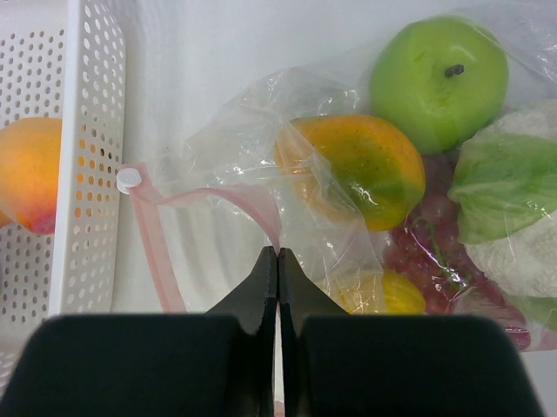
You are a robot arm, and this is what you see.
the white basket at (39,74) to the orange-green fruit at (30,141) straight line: 13.7 centimeters.
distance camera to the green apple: 18.5 centimeters.
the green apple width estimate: 7.4 centimeters.
